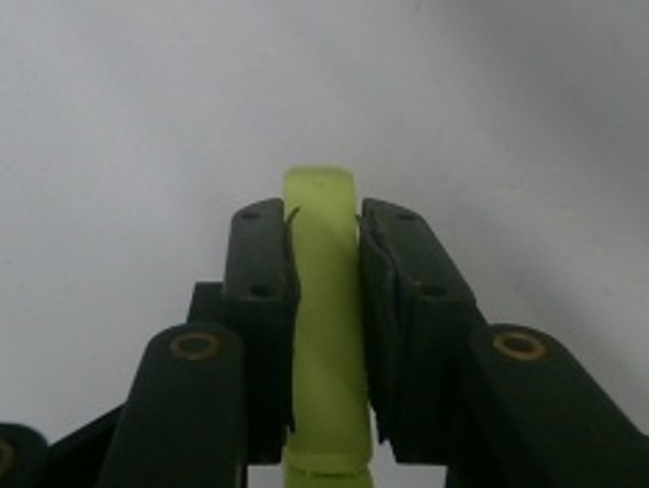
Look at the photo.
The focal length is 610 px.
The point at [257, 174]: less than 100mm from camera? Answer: no
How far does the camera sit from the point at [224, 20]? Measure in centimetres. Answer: about 17.9cm
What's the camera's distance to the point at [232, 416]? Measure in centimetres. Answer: about 5.9cm
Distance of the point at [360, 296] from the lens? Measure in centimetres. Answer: about 9.3cm
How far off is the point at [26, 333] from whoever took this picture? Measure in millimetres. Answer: about 174mm
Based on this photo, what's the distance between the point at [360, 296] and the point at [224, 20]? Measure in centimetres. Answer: about 11.9cm
